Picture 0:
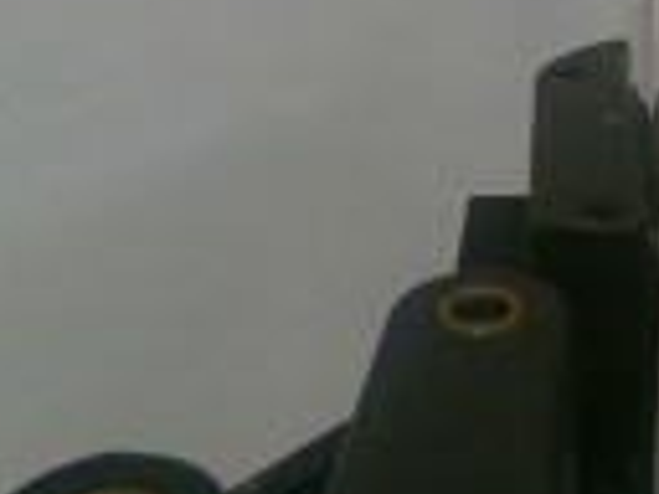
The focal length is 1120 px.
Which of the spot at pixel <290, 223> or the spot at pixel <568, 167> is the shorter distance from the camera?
spot at pixel <568, 167>
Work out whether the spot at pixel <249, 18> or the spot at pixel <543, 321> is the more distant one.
spot at pixel <249, 18>
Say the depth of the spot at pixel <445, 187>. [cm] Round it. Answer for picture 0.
16
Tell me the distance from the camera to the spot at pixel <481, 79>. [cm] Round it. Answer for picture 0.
17
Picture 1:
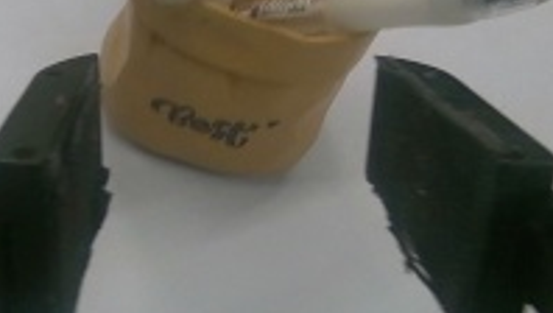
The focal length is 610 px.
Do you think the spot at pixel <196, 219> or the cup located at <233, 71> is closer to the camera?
cup located at <233, 71>
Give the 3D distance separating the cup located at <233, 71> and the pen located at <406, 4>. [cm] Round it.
5
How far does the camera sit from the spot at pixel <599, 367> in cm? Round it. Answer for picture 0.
8
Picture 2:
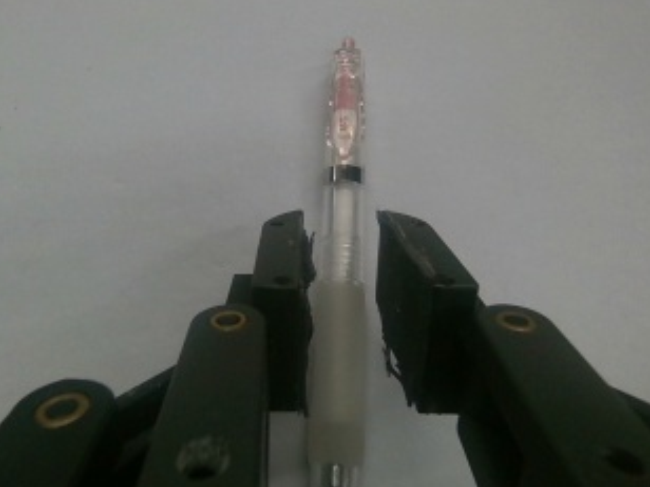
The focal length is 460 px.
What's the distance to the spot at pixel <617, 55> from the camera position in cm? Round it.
20
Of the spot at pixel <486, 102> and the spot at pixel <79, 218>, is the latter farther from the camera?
No.
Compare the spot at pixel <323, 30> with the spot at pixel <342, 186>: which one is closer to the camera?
spot at pixel <342, 186>
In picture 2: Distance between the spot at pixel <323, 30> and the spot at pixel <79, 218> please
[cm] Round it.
11
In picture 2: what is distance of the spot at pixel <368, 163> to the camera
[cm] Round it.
14
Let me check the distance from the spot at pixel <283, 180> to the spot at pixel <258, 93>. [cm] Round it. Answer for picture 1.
6
